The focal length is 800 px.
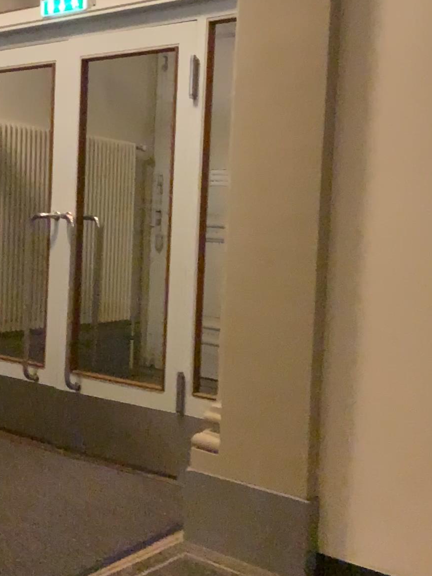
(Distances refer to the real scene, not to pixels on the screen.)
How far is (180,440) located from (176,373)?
32cm

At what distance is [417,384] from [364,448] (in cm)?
30

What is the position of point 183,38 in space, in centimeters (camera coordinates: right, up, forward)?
(-15, 118, 373)

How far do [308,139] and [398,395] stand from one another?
915mm

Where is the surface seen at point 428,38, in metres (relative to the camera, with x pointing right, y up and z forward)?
(0.69, 0.81, 2.57)

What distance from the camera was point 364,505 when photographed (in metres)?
2.78

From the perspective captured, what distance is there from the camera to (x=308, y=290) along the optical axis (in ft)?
9.30

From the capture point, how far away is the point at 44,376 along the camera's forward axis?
172 inches

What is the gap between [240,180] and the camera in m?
2.92

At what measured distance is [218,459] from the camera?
3037 millimetres

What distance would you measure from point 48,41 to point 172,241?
4.48 feet

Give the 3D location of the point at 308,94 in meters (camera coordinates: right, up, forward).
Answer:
(0.32, 0.67, 2.74)

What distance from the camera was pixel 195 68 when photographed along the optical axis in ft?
12.2

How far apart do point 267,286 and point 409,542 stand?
97cm

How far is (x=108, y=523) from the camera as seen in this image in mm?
3221

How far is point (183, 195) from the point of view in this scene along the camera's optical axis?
375 cm

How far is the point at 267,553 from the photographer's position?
2917mm
